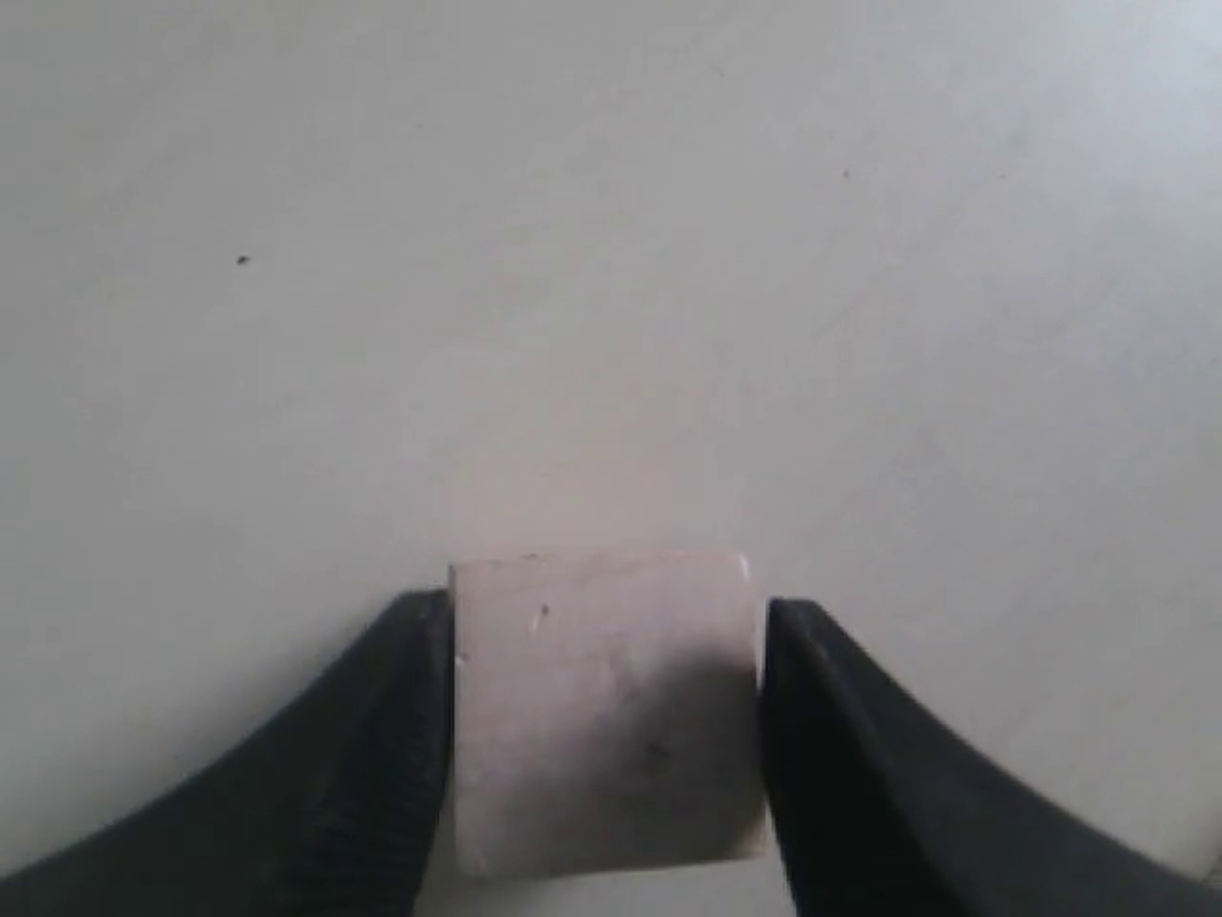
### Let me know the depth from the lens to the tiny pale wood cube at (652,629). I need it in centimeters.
10.4

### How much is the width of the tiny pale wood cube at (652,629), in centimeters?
3.5

